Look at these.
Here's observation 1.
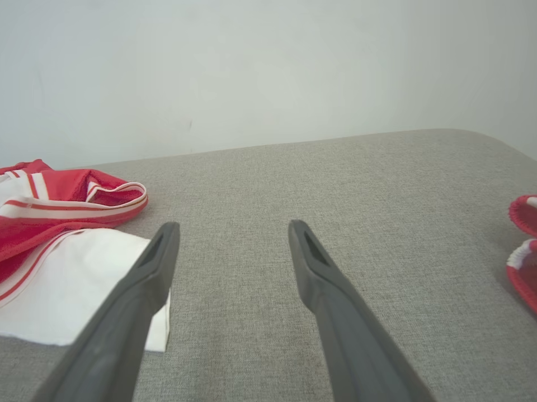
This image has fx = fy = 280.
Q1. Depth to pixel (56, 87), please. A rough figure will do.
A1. 504 mm.

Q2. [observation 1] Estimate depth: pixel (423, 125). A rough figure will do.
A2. 586 mm.

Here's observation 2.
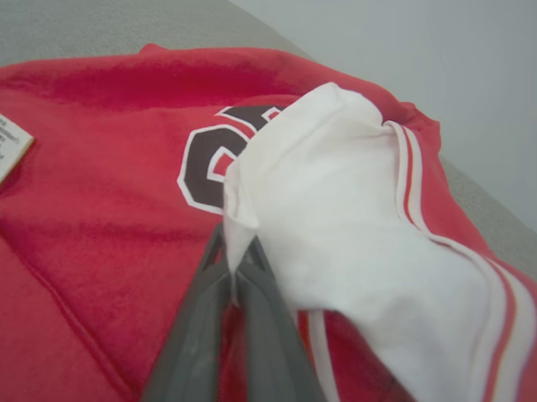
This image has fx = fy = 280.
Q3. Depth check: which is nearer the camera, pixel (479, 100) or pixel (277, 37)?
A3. Pixel (277, 37).

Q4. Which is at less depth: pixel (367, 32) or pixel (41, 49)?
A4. Pixel (41, 49).

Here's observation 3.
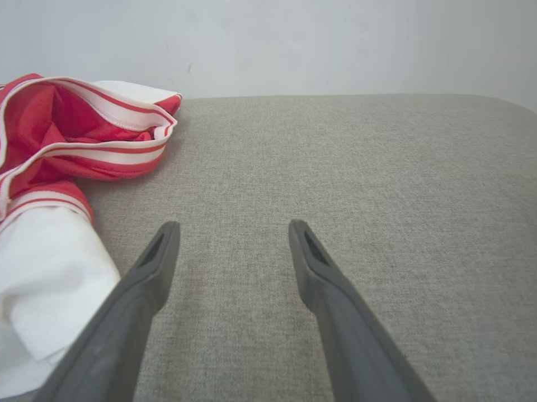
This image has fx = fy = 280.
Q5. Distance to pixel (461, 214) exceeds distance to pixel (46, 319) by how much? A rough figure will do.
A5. 86 mm.

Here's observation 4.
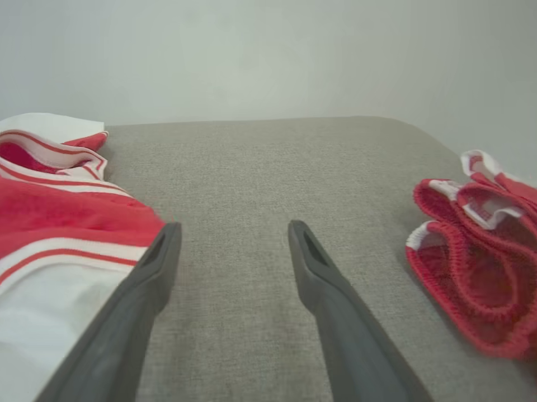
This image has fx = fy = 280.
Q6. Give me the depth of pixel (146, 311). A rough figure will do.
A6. 74 mm.

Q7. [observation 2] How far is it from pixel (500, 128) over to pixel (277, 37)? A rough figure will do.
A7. 297 mm.

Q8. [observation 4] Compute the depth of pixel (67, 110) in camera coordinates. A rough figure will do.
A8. 489 mm.

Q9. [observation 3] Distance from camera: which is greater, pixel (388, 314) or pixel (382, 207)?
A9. Pixel (382, 207).

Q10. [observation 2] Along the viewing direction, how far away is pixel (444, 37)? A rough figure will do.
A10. 375 mm.

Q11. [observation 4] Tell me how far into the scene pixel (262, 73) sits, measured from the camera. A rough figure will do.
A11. 524 mm.

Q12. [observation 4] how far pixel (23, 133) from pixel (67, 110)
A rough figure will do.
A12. 356 mm.

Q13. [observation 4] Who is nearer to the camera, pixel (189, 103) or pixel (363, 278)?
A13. Pixel (363, 278).

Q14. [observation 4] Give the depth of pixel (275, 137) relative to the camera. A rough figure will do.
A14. 347 mm.

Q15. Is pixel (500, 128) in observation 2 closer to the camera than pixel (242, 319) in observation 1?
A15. No.

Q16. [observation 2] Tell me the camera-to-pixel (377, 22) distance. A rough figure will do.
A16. 428 mm.

